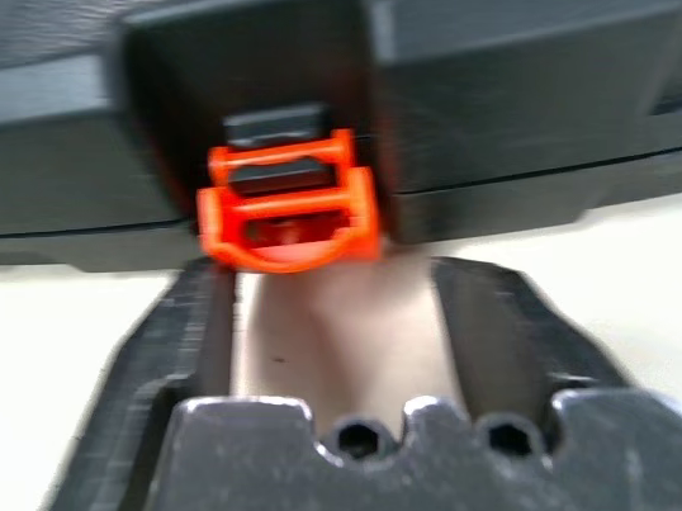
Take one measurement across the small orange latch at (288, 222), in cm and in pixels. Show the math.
Actual size ≈ 2.3 cm
Edge pixels: (277, 146), (296, 271)
Size in the image = √((296 - 277)² + (271 - 146)²) = 126 px
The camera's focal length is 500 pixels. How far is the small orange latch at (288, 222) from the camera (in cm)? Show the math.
Depth = focal length · actual size / size in the image = 500 · 2.3 / 126 = 9.1 cm
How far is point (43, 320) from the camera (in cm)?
13.0
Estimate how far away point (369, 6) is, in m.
0.07
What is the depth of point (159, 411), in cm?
6.2
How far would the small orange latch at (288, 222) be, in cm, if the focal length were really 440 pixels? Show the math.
Depth = focal length · actual size / size in the image = 440 · 2.3 / 126 = 8.0 cm
